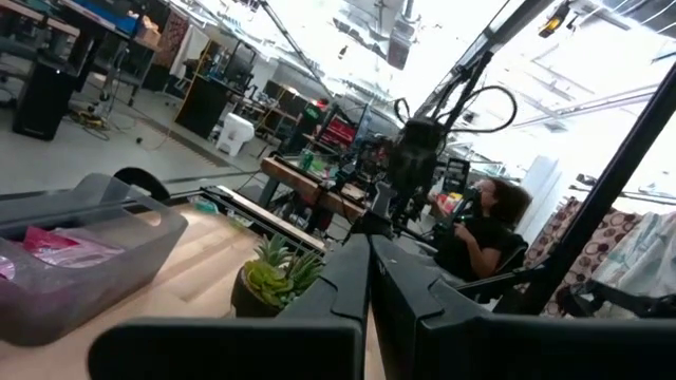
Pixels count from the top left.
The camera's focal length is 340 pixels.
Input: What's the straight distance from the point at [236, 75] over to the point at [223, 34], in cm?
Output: approx. 64.3 centimetres
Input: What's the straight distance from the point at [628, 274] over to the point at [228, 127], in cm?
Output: approx. 505.8 centimetres
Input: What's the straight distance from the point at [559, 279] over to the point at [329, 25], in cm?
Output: approx. 523.7 centimetres
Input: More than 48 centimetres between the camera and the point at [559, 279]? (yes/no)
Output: yes
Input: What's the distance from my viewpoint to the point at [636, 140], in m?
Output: approx. 0.654 metres
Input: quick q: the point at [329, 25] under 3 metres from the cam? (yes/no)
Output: no
